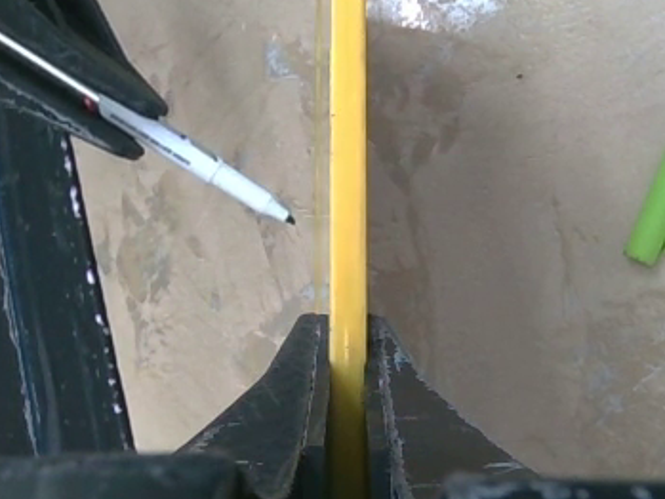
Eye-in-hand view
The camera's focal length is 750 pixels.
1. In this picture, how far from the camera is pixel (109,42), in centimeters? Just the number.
25.8
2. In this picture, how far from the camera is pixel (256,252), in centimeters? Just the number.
34.7
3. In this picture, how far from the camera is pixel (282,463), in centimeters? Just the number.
7.6
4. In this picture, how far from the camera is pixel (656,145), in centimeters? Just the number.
25.8
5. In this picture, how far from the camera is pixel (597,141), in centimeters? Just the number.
26.9
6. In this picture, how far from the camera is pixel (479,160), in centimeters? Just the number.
29.2
